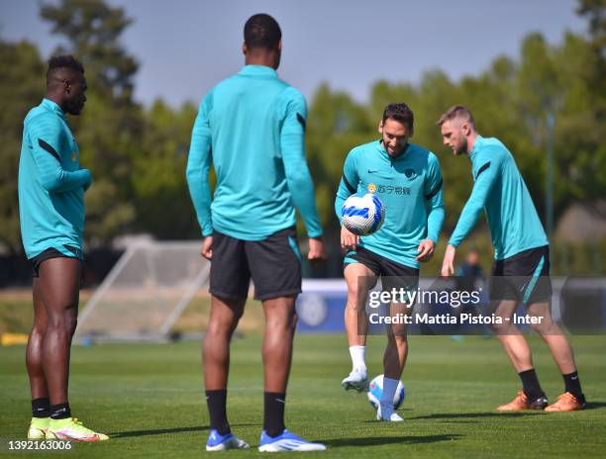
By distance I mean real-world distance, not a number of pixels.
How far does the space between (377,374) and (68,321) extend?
51.4 ft

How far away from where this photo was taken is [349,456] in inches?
534

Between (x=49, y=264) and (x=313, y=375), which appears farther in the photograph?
(x=313, y=375)

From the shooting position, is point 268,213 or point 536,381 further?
point 536,381

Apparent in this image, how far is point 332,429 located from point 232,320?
11.1 feet

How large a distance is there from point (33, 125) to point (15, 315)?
47.5 m

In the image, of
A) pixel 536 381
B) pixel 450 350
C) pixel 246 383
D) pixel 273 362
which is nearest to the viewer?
pixel 273 362

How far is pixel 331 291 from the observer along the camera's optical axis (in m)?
62.9

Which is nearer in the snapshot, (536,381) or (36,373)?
(36,373)

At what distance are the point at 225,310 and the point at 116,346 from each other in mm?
37473

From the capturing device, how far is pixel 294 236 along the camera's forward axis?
45.4 ft

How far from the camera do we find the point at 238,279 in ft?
45.5

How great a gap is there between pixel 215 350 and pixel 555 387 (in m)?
13.4

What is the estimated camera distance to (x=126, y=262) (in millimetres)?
57750

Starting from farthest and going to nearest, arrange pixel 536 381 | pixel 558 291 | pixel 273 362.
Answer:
pixel 558 291, pixel 536 381, pixel 273 362

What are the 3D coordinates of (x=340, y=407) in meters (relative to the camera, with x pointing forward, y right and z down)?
(22.19, 0.37, 1.76)

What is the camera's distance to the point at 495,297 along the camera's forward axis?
21047 mm

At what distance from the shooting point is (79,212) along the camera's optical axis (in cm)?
1644

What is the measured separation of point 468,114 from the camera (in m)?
21.3

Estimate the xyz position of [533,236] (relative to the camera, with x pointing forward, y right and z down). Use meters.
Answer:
(20.98, 2.15, 0.07)

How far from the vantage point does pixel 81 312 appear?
201 feet

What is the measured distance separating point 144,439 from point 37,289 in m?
1.36

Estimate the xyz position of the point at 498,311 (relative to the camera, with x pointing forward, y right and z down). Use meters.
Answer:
(21.11, 1.84, 0.77)
